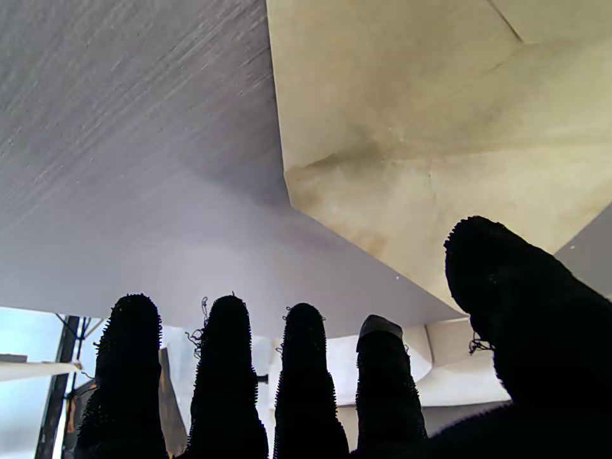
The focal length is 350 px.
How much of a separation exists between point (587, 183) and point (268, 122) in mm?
162

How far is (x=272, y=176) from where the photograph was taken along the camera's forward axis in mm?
169

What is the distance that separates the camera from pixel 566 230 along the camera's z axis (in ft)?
0.699

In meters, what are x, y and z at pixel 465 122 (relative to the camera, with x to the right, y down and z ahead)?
(0.062, -0.042, 0.137)

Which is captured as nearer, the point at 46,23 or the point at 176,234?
the point at 46,23

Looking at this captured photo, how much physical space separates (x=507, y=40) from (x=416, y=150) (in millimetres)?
51

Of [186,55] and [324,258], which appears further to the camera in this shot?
[324,258]

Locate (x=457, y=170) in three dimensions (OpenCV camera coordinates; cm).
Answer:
(7.0, -2.7, 16.2)

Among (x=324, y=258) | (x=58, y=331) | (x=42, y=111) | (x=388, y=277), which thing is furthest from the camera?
(x=58, y=331)

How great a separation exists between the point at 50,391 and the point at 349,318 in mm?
3385

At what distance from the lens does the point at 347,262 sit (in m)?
0.291

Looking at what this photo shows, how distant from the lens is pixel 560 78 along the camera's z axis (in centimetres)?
12.2

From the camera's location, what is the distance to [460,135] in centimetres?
14.3

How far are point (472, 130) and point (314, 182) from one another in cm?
7.0

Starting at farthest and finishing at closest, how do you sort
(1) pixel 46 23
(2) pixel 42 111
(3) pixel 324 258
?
(3) pixel 324 258, (2) pixel 42 111, (1) pixel 46 23

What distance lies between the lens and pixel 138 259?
254mm

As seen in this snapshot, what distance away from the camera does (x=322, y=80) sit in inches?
4.59

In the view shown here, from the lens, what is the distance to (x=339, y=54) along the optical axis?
0.108 meters

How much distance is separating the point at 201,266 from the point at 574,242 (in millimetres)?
295

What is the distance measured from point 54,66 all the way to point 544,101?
6.66 inches

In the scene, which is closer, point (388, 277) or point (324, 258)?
point (324, 258)

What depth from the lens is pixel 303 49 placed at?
10.6 centimetres

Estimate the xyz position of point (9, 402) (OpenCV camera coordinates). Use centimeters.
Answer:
(-223.1, 130.5, 254.1)
